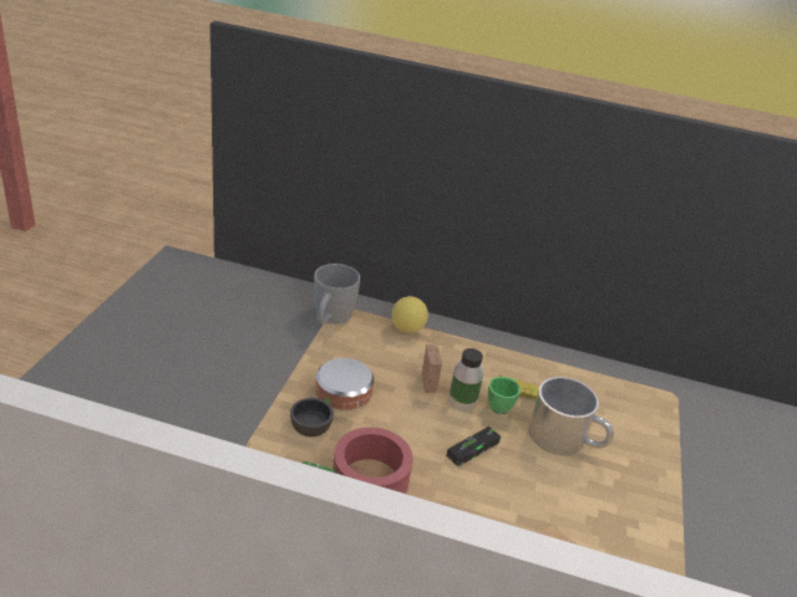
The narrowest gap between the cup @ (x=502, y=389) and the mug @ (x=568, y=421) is 1 inch.
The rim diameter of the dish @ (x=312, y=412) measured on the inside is 2 inches.
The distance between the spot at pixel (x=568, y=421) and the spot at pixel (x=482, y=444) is 5 inches.
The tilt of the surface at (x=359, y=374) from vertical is 90°.
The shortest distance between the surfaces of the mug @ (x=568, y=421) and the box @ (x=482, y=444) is 2 inches.
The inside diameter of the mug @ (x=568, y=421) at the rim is 3 inches.
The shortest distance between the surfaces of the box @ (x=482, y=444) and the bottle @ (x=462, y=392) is 2 inches.
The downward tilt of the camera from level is 34°.
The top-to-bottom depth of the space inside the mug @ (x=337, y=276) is 3 inches.
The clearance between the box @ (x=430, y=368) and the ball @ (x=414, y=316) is 3 inches.
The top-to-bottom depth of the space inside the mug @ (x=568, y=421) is 3 inches.
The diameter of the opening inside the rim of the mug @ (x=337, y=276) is 3 inches.
